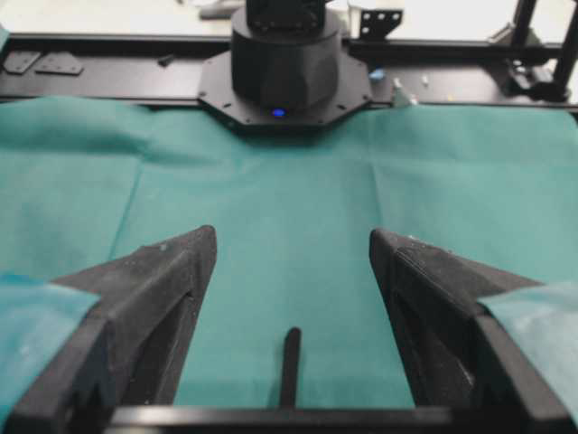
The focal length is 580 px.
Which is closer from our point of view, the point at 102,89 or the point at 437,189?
the point at 437,189

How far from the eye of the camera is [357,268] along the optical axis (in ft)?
1.486

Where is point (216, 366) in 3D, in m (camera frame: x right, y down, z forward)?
(-0.042, 0.102, 0.381)

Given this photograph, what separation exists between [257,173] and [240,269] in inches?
4.96

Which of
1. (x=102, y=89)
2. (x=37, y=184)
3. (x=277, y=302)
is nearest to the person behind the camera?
(x=277, y=302)

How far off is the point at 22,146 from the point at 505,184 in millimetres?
465

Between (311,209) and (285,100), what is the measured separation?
13.3cm

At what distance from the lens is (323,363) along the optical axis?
383 mm

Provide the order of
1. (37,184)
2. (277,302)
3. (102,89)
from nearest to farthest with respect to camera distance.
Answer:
1. (277,302)
2. (37,184)
3. (102,89)

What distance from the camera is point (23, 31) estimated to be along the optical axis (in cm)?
78.6

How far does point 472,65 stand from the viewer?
711 millimetres

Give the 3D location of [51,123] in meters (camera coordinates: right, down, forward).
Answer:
(-0.227, -0.088, 0.571)

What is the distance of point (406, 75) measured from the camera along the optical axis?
683 mm

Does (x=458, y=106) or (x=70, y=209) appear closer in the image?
(x=70, y=209)

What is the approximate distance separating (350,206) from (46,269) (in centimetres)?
25.5

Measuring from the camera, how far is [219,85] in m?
0.609

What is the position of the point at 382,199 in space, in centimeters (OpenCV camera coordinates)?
(9.1, -1.2, 51.2)

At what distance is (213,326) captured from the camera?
406mm

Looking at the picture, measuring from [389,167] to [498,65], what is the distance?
0.271 m

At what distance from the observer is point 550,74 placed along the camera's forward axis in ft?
2.225

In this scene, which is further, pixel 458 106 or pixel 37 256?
pixel 458 106

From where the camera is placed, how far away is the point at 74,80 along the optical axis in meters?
0.657

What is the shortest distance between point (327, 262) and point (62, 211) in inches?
9.02
